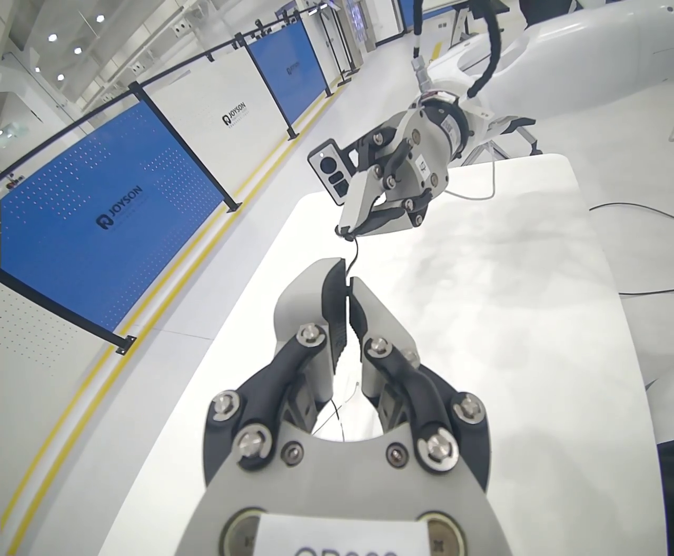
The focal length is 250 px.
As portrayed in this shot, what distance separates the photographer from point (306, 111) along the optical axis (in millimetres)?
3497

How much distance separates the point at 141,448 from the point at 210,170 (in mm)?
2187

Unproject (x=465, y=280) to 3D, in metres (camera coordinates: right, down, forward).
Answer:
(0.171, 0.003, 0.350)

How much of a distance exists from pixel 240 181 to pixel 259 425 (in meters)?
2.962

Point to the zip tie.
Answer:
[357,252]

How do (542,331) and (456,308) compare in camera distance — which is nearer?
(542,331)

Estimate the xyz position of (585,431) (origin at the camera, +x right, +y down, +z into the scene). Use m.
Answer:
(0.219, 0.138, 0.206)

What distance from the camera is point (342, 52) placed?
4.008 metres

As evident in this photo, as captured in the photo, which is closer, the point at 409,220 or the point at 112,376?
the point at 409,220

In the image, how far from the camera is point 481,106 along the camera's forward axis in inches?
7.82

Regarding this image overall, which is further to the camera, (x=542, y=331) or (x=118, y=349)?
(x=118, y=349)

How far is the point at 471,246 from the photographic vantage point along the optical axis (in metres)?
0.381

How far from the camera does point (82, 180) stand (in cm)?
142.5

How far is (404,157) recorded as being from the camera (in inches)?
6.87

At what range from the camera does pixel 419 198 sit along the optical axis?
193 millimetres

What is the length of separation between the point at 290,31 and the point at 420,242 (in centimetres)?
412.0

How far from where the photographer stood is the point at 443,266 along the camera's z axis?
0.377m

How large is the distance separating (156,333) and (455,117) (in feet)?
6.657
